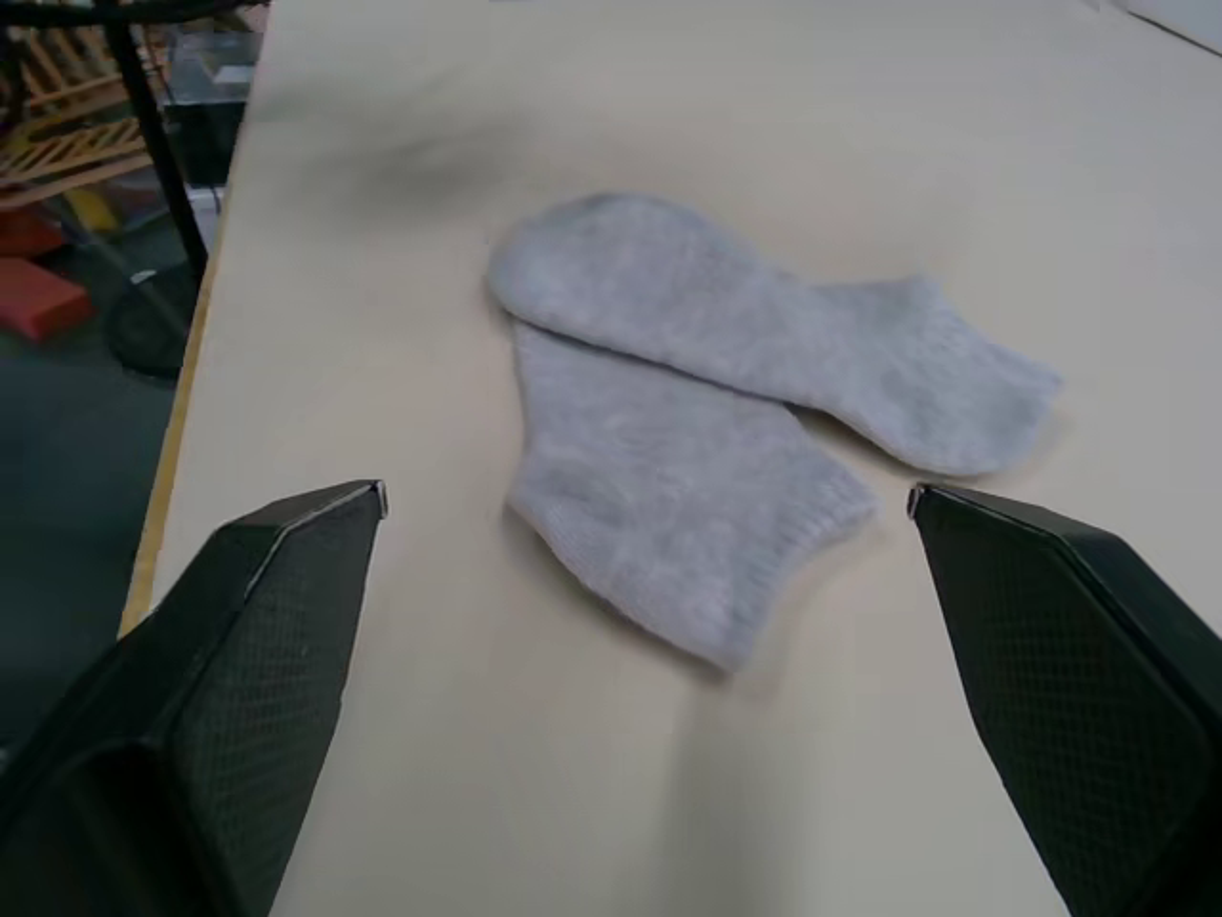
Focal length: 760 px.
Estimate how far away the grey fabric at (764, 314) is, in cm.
25.7
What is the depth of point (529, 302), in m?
0.247
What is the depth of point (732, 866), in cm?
13.0
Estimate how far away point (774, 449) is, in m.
0.206
